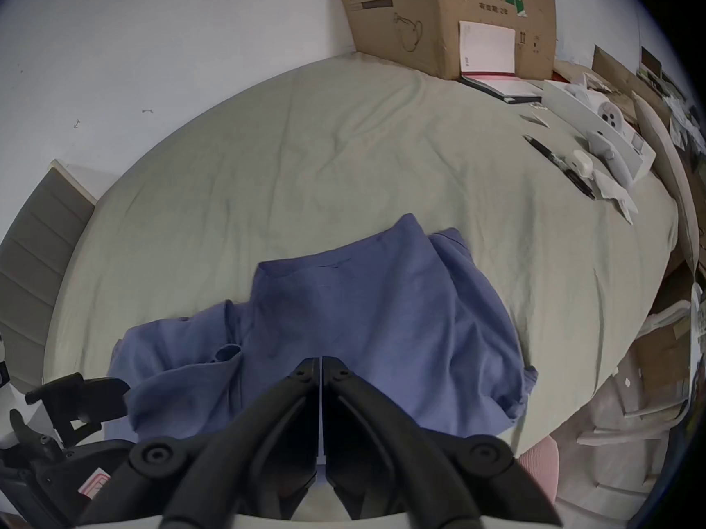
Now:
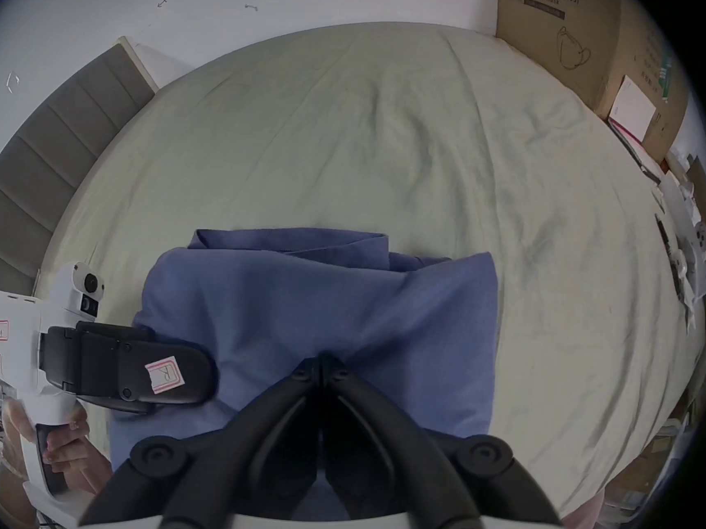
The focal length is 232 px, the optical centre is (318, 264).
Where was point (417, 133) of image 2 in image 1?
[227, 215]
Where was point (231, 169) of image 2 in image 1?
[141, 277]
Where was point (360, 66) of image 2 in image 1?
[213, 159]
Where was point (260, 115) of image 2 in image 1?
[153, 230]
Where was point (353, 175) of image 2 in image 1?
[191, 264]
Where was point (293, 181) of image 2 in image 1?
[166, 277]
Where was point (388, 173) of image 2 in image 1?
[206, 255]
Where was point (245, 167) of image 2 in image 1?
[147, 274]
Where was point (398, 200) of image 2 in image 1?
[210, 272]
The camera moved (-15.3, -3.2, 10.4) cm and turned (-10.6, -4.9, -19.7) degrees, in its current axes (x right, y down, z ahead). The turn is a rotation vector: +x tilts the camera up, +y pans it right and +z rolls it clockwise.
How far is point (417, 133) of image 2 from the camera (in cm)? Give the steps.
In image 1: (227, 215)
Lens distortion: too large to triangulate
Estimated depth: about 18.4 cm
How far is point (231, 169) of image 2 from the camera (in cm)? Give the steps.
In image 1: (141, 277)
Lens distortion: too large to triangulate
Estimated depth: about 21.9 cm
